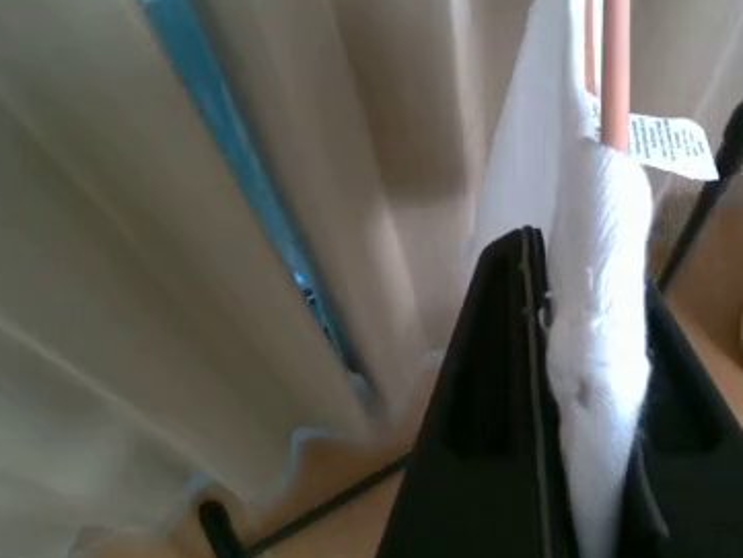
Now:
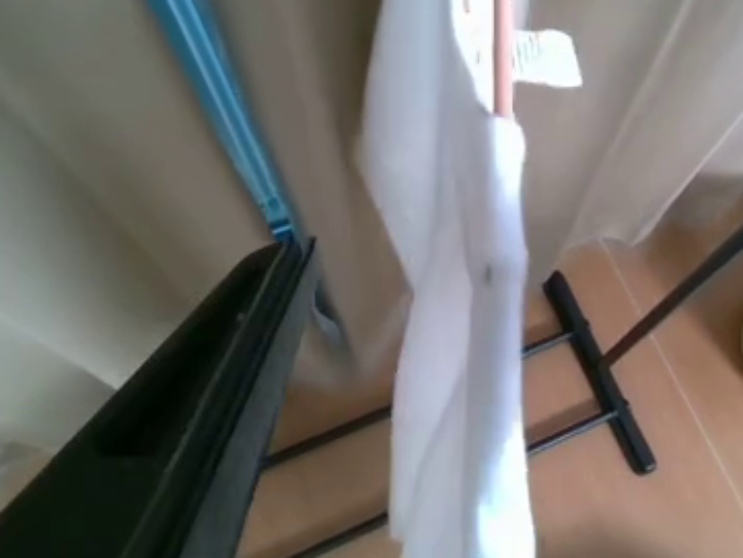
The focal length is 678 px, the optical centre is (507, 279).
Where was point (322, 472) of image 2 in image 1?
[367, 517]
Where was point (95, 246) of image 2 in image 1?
[152, 310]
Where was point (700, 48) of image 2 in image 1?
[638, 78]
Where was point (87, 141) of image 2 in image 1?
[143, 216]
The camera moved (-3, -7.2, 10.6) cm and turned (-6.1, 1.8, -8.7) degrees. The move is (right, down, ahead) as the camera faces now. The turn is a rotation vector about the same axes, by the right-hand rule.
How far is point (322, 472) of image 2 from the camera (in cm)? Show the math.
Match in image 1: (367, 517)
Lens distortion: small
With the camera's turn undone = (367, 517) rotated by (6.1, -1.8, 8.7) degrees = (321, 416)
Disparity in y = 416 - 472 = -56 px
Pixels from centre = 416 - 279 = 137 px
Depth = (focal length · move down - pixels from centre · move ahead) / disparity = (678 · (-7.2) - 137 · 10.6) / (-56) = (-4881.6 - 1452.2) / (-56) = -6333.8 / (-56) = 113.1 cm
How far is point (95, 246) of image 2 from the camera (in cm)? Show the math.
Match in image 1: (152, 310)
Lens distortion: small
With the camera's turn undone = (152, 310) rotated by (6.1, -1.8, 8.7) degrees = (127, 181)
Disparity in y = 181 - 246 = -65 px
Pixels from centre = 181 - 279 = -98 px
Depth = (focal length · move down - pixels from centre · move ahead) / disparity = (678 · (-7.2) - (-98) · 10.6) / (-65) = (-4881.6 - (-1038.8)) / (-65) = -3842.8 / (-65) = 59.1 cm
